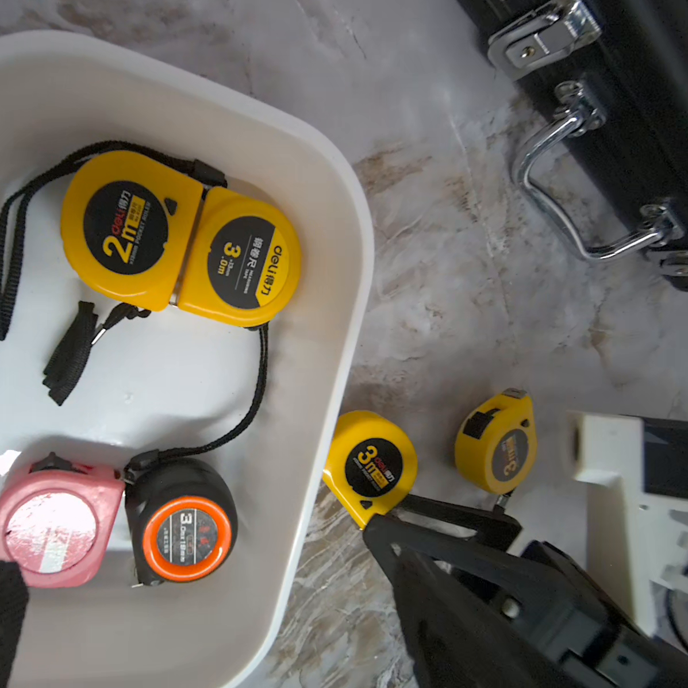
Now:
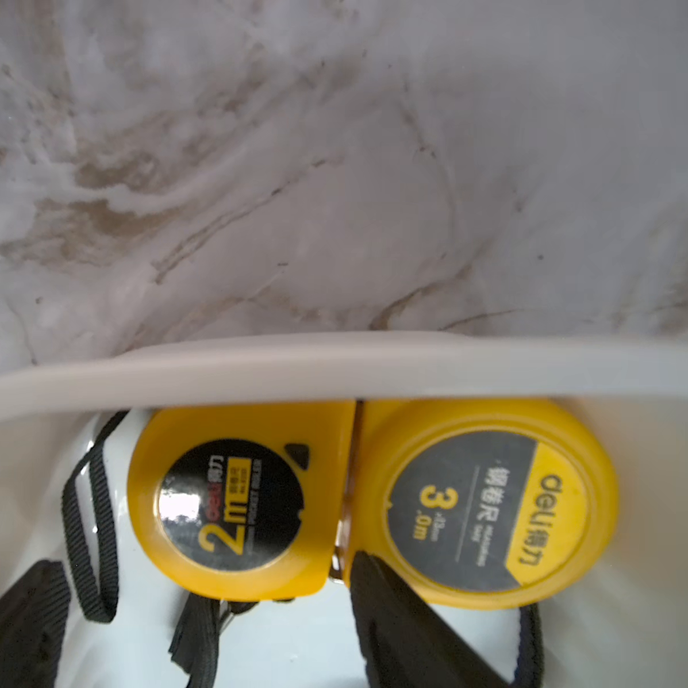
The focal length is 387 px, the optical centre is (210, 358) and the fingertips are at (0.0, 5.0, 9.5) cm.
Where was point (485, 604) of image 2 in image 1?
[244, 321]
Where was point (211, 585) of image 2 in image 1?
[103, 280]
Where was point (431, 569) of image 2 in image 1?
[223, 293]
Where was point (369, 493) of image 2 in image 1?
[201, 242]
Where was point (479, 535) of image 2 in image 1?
[246, 275]
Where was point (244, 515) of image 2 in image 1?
[133, 236]
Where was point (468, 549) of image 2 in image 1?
[241, 282]
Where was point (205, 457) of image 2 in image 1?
[120, 190]
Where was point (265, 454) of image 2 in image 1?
[153, 200]
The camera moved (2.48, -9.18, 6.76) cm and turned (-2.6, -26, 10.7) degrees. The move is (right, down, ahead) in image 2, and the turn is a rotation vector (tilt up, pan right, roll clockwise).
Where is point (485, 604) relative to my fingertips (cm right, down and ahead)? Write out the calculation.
Same point in image 1: (244, 321)
Lens distortion: small
Without the rotation = (244, 321) rotated by (2.6, 26, -10.7) degrees = (431, 271)
Disparity in y = 271 - 604 = -333 px
Pixels from centre = 271 - 358 = -87 px
Depth = (focal length * move down - pixels from centre * move ahead) / disparity = (387 * (-9.18) - (-87) * 6.76) / (-333) = (-3552.66 - (-588.12)) / (-333) = -2964.54 / (-333) = 8.9 cm
Right of the camera: about 6.3 cm
Down from the camera: about 5.3 cm
Offset = (right, down, depth) - fingertips = (6.3, 5.3, 8.9) - (0.0, 5.0, 9.5) = (6.3, 0.3, -0.6) cm
Is that point where the fingertips would close? no
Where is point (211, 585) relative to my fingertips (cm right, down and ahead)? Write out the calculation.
Same point in image 1: (103, 280)
Lens distortion: small
Without the rotation = (103, 280) rotated by (2.6, 26, -10.7) degrees = (267, 268)
Disparity in y = 268 - 585 = -317 px
Pixels from centre = 268 - 358 = -90 px
Depth = (focal length * move down - pixels from centre * move ahead) / disparity = (387 * (-9.18) - (-90) * 6.76) / (-317) = (-3552.66 - (-608.4)) / (-317) = -2944.26 / (-317) = 9.3 cm
Right of the camera: about 0.0 cm
Down from the camera: about 5.1 cm
Offset = (right, down, depth) - fingertips = (0.0, 5.1, 9.3) - (0.0, 5.0, 9.5) = (0.0, 0.1, -0.2) cm
Is that point where the fingertips would close? yes
